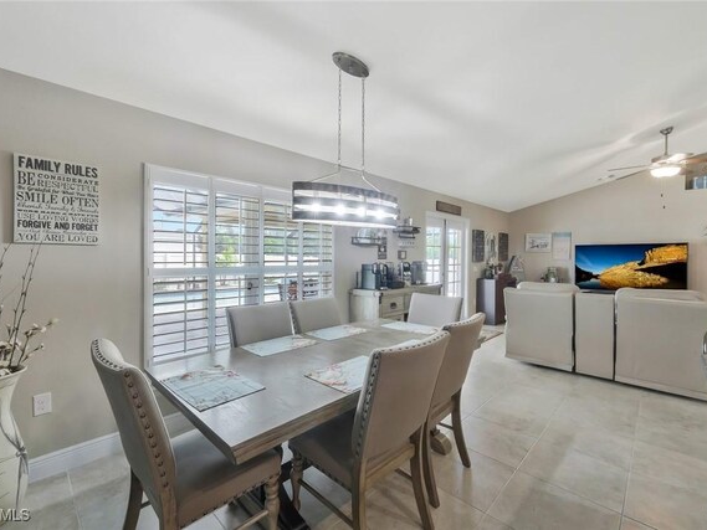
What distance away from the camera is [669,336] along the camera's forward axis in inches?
125

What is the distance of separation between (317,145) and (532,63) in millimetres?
1808

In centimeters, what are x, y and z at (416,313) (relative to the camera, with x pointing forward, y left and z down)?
(301, -56, 43)

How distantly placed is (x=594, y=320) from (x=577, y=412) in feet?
3.70

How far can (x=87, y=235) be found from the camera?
206cm

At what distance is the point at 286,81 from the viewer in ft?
7.17

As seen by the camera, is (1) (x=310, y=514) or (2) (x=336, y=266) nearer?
(1) (x=310, y=514)

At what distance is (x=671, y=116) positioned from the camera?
3.78 meters

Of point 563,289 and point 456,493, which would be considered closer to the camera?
point 456,493

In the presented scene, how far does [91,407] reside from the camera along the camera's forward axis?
6.94ft

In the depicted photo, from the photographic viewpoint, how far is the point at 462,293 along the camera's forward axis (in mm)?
6266

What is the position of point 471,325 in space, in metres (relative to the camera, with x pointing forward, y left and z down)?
(1.84, -0.63, 0.33)

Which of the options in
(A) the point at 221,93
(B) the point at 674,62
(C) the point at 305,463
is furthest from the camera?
(B) the point at 674,62

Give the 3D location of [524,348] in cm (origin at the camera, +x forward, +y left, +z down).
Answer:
(399, -199, 97)

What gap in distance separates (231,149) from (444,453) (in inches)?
111

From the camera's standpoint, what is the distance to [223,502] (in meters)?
1.29

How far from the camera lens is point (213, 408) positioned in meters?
1.29

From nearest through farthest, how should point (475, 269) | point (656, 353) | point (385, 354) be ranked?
point (385, 354) < point (656, 353) < point (475, 269)

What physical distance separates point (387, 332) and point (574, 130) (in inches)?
123

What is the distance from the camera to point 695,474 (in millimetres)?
2096

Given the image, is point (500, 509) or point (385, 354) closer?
point (385, 354)

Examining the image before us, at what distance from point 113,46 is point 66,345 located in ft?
5.74

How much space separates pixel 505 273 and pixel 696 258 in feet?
9.70
